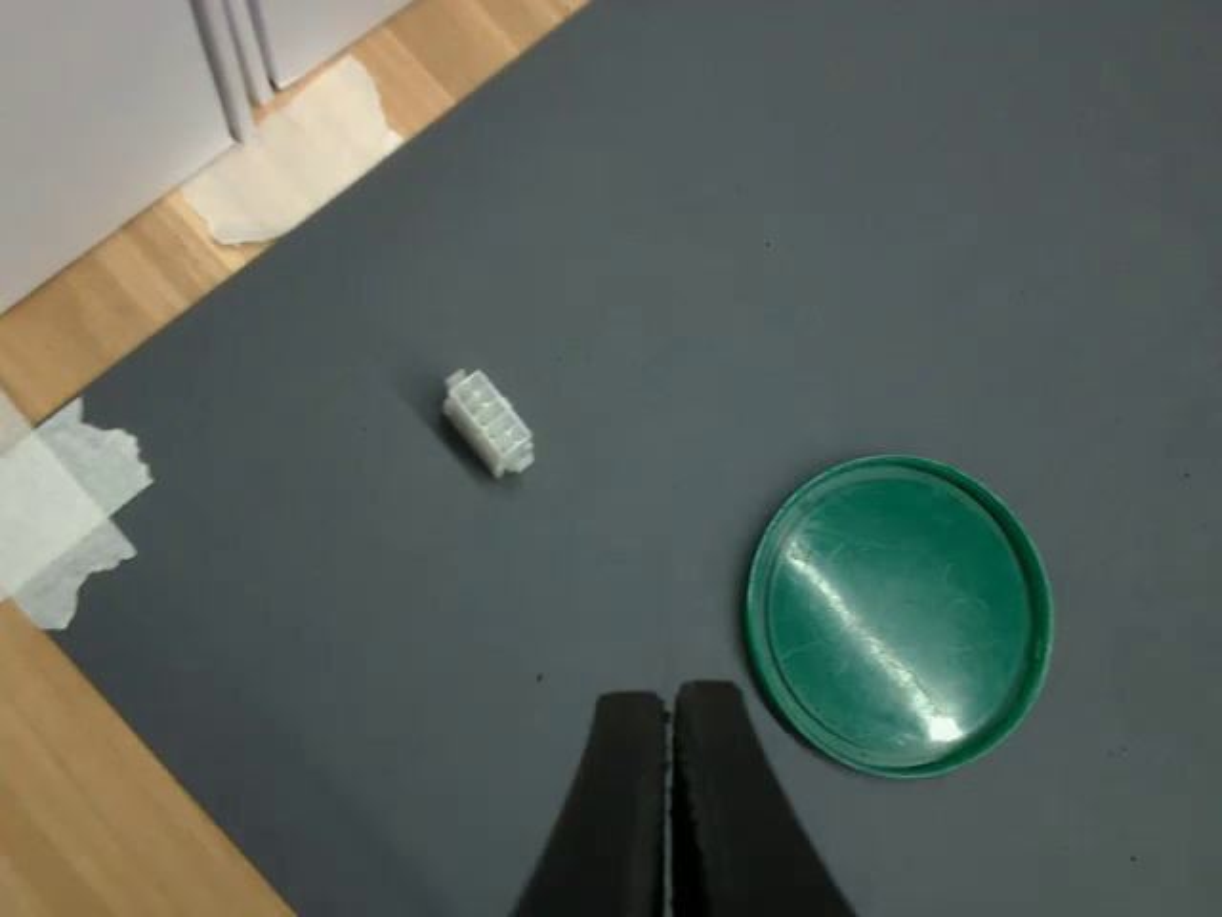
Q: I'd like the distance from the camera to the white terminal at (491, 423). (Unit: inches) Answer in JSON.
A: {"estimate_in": 11.9}
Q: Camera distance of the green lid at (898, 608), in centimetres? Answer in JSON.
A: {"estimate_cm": 31.9}
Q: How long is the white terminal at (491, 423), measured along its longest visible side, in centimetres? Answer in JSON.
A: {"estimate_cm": 3.2}
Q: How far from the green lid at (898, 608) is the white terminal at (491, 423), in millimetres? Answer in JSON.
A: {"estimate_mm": 122}
